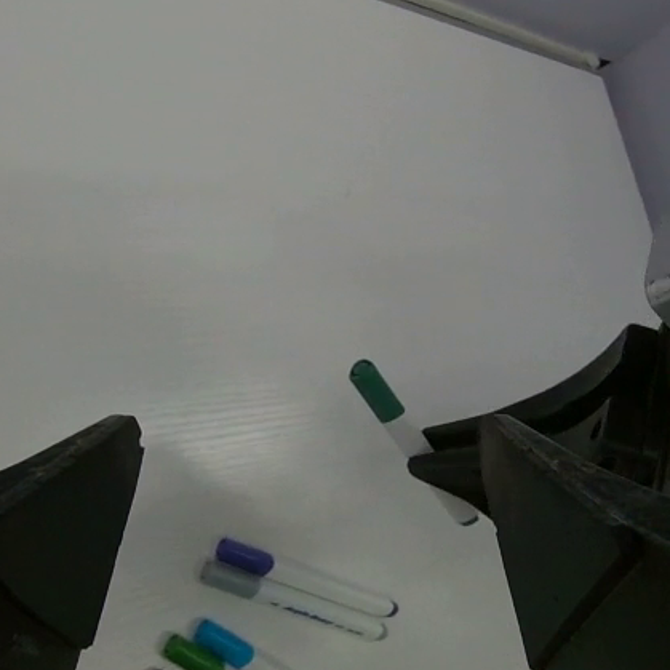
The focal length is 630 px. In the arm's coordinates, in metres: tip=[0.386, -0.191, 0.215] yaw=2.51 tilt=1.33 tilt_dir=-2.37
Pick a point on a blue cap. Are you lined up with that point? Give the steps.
Blue cap: at (216, 637)
Going straight down, the gripper lands at: (92, 520)
Error right in the image ≈ 0.067 m
Error up in the image ≈ -0.053 m
Image right, in the arm's axes = (cos(yaw), sin(yaw)) = (cos(2.51), sin(2.51)) = (-0.807, 0.590)
Image up, in the arm's axes = (-sin(yaw), cos(yaw)) = (-0.590, -0.807)
Move = error right * image right + error up * image up = 0.067 * (-0.807, 0.590) + (-0.053) * (-0.590, -0.807) = (-0.023, 0.082) m
Goal = tip + move = (0.386, -0.191) + (-0.023, 0.082) = (0.363, -0.109) m
Length of the move = sqrt((-0.023)^2 + 0.082^2) = 0.085 m
Lined up (within 0.02 m)? 0.085 >= 0.02, so no
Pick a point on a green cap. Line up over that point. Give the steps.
Green cap: at (184, 653)
Going straight down, the gripper lands at: (92, 520)
Error right in the image ≈ 0.051 m
Error up in the image ≈ -0.059 m
Image right, in the arm's axes = (cos(yaw), sin(yaw)) = (cos(2.51), sin(2.51)) = (-0.807, 0.590)
Image up, in the arm's axes = (-sin(yaw), cos(yaw)) = (-0.590, -0.807)
Move = error right * image right + error up * image up = 0.051 * (-0.807, 0.590) + (-0.059) * (-0.590, -0.807) = (-0.006, 0.078) m
Goal = tip + move = (0.386, -0.191) + (-0.006, 0.078) = (0.380, -0.113) m
Length of the move = sqrt((-0.006)^2 + 0.078^2) = 0.078 m
Lined up before moving (within 0.02 m)? 0.078 >= 0.02, so no
